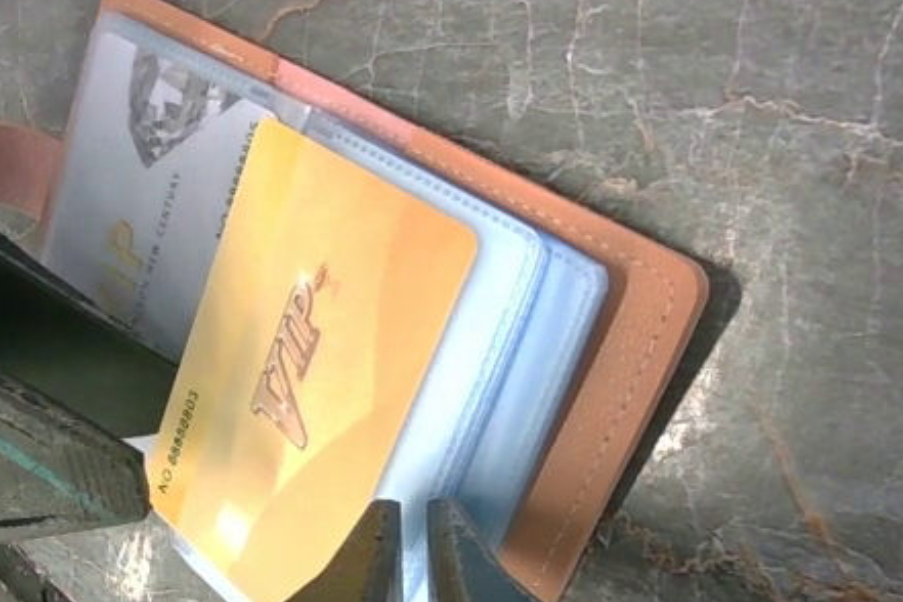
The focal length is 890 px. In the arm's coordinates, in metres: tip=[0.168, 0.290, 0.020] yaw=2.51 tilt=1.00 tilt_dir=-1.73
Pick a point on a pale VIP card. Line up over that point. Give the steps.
Pale VIP card: at (158, 138)
Spot straight below the gripper: (456, 510)
Gap right in the image ~ -0.067 m
Gap up in the image ~ 0.075 m
Image right, in the arm's axes = (cos(yaw), sin(yaw)) = (cos(2.51), sin(2.51)) = (-0.807, 0.590)
Image up, in the arm's axes = (-sin(yaw), cos(yaw)) = (-0.590, -0.807)
Move = gap right * image right + gap up * image up = -0.067 * (-0.807, 0.590) + 0.075 * (-0.590, -0.807) = (0.010, -0.100) m
Target = tip + move = (0.168, 0.290) + (0.010, -0.100) = (0.178, 0.190) m
Distance to move = sqrt(0.010**2 + (-0.100)**2) = 0.100 m
Lined up before the move (within 0.02 m)? 0.100 >= 0.02, so no
